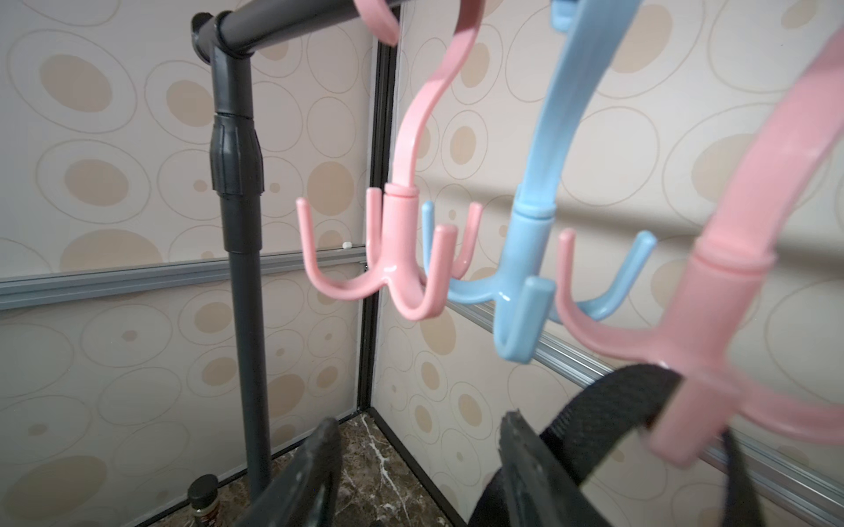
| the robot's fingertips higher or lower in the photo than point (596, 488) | Higher. |
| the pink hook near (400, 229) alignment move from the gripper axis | Left 1 centimeter, then up 5 centimeters. |
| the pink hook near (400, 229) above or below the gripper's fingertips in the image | Above. |
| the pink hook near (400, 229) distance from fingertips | 6 centimeters. |
